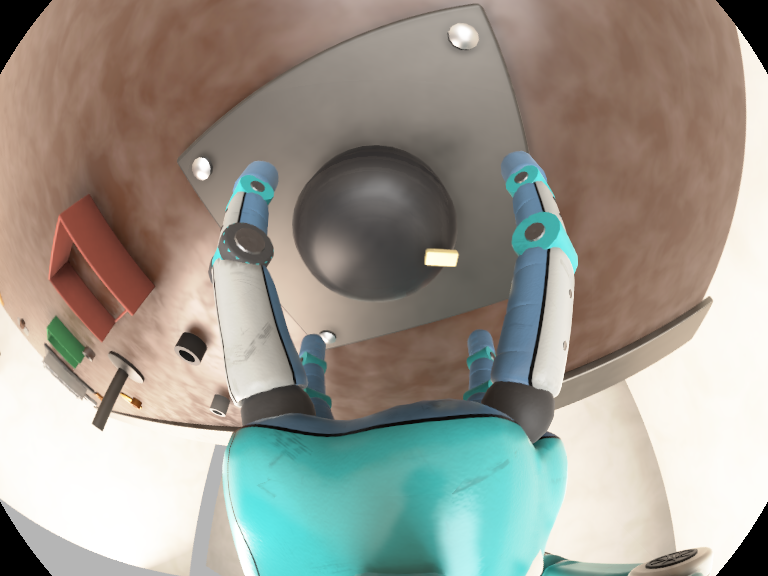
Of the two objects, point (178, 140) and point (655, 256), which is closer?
point (178, 140)

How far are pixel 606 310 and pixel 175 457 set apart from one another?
383.1 centimetres

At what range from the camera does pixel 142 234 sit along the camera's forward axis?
167 mm

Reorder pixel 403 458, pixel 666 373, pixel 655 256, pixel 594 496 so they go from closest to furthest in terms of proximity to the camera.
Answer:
pixel 403 458
pixel 655 256
pixel 666 373
pixel 594 496

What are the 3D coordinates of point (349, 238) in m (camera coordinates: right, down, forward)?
(-0.016, -0.023, 0.123)

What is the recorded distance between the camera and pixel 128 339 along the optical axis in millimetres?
280

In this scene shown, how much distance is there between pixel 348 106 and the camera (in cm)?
11.5

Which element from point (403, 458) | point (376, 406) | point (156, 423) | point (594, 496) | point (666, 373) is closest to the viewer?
point (403, 458)

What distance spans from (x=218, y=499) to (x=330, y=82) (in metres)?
4.895

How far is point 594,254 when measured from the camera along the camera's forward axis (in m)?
0.178

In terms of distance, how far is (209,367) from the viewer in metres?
0.300

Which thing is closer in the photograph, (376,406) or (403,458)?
(403,458)

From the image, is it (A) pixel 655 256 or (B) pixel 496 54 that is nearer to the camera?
(B) pixel 496 54

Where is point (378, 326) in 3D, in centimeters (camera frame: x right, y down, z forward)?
(-0.5, 3.2, 22.2)

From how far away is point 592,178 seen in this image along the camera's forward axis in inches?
5.40

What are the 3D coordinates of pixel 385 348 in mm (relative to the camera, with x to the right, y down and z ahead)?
(1, 59, 254)

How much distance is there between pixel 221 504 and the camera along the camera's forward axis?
2509mm

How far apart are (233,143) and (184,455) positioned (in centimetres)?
376.3

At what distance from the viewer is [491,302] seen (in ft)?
0.666

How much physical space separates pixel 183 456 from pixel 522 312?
150.48 inches

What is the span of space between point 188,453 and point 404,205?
12.559 feet

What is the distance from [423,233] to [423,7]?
128 mm

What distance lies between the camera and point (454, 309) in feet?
0.683
